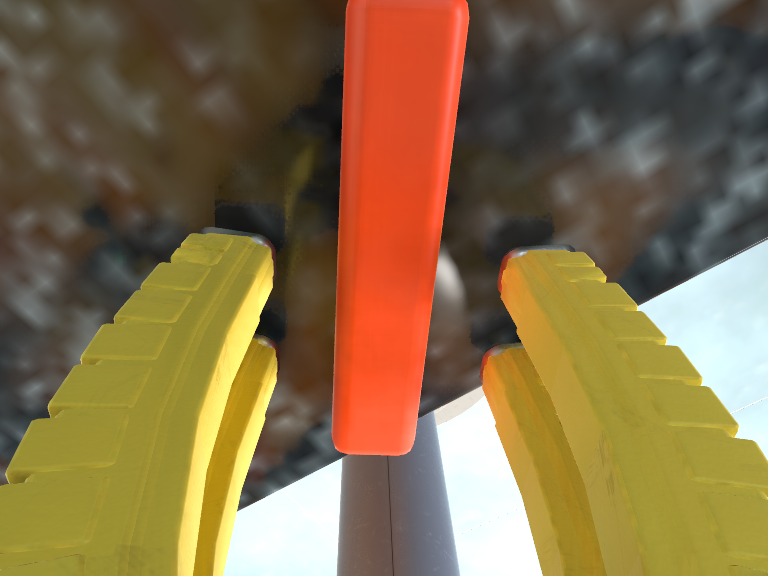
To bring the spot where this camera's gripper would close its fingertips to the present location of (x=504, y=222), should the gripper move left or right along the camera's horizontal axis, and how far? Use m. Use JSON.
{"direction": "right", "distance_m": 0.031}

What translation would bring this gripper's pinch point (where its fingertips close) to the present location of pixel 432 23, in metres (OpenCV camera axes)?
(0.009, -0.058, -0.041)

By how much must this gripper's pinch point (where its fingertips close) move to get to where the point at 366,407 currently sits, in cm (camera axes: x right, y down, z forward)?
(-0.5, 2.3, 0.3)

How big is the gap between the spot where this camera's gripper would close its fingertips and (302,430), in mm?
56

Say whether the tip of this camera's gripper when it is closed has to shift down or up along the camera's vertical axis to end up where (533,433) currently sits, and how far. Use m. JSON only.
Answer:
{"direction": "down", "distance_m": 0.024}

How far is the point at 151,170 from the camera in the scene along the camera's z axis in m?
0.14

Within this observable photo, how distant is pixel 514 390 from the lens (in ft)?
0.46

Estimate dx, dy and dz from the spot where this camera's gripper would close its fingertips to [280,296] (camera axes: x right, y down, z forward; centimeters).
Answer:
(-2.9, -0.7, 0.9)

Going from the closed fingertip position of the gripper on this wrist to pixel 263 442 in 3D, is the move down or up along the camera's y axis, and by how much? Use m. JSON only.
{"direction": "down", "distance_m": 0.041}

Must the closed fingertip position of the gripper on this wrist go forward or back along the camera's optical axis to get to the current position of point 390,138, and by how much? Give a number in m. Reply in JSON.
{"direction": "back", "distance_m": 0.031}

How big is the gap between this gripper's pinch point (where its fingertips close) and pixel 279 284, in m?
0.03

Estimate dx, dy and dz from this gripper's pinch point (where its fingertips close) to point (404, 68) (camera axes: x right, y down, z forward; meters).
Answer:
(0.004, -0.051, -0.038)

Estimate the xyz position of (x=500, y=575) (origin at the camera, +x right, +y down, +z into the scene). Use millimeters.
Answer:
(332, 818, 1599)

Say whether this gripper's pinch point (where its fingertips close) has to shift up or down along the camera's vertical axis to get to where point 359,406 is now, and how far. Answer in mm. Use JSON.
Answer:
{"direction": "down", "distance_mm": 23}

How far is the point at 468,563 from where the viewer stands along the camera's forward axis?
5.147 feet

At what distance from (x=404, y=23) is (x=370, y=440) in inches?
4.13

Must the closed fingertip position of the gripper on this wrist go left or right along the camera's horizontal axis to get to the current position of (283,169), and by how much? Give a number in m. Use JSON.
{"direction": "left", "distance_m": 0.025}

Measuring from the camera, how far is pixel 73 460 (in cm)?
7.3

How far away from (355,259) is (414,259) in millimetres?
14
